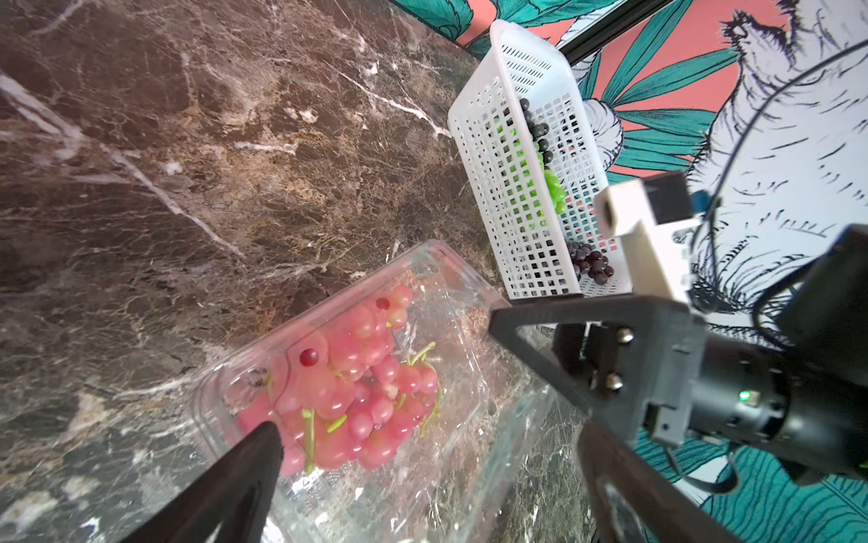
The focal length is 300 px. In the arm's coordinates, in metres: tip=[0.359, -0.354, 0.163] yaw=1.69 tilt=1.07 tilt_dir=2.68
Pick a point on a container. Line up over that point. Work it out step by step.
Container: at (432, 496)
Going straight down, the gripper lands at: (265, 409)
Gap right in the image ~ 0.148 m
Gap up in the image ~ -0.072 m
Image right, in the arm's axes = (cos(yaw), sin(yaw)) = (cos(1.69), sin(1.69)) = (-0.119, 0.993)
Image up, in the arm's axes = (-sin(yaw), cos(yaw)) = (-0.993, -0.119)
Move = gap right * image right + gap up * image up = 0.148 * (-0.119, 0.993) + (-0.072) * (-0.993, -0.119) = (0.054, 0.156) m
Target = tip + move = (0.359, -0.354) + (0.054, 0.156) = (0.413, -0.198) m
Length of the move = sqrt(0.054**2 + 0.156**2) = 0.165 m
Lined up to begin with (within 0.02 m)? 0.165 >= 0.02, so no
